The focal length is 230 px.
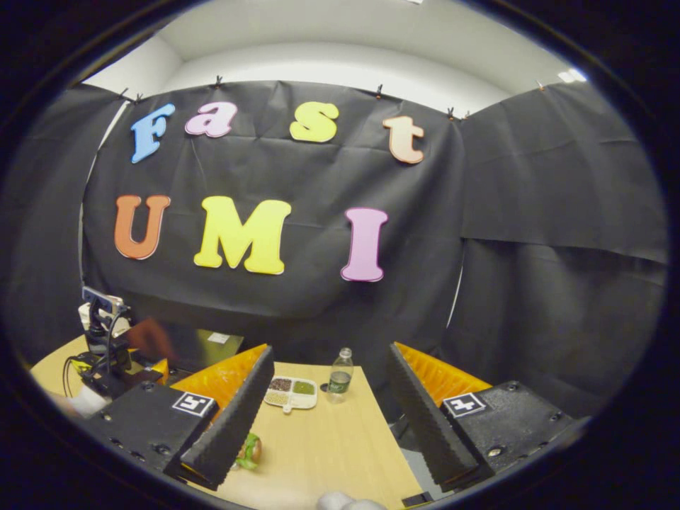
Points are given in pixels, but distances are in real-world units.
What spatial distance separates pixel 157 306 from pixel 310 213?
0.696 meters

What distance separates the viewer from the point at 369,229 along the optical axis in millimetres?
799

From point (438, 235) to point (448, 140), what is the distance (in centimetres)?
54.1

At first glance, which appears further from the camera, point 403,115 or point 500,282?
point 403,115

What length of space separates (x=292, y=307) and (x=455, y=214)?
0.762 meters

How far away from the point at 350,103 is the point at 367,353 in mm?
1208

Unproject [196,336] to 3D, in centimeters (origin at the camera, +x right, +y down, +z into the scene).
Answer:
(-38.7, 24.9, 49.0)

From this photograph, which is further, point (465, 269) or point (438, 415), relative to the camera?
point (465, 269)

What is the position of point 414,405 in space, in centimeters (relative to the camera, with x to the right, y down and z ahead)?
(3.8, 8.3, 8.3)

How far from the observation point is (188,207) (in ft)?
2.240

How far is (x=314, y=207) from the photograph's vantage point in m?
0.782

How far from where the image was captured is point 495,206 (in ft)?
2.208

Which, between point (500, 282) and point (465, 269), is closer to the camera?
point (500, 282)

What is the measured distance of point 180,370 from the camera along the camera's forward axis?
1.095 ft

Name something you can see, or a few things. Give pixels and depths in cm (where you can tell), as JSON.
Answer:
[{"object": "bottle", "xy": [338, 374], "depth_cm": 52.4}, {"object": "sandwich", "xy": [251, 450]}, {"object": "table", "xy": [328, 446]}]

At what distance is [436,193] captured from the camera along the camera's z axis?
0.847 m

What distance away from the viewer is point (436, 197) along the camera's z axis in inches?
33.35

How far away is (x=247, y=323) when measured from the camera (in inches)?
29.42
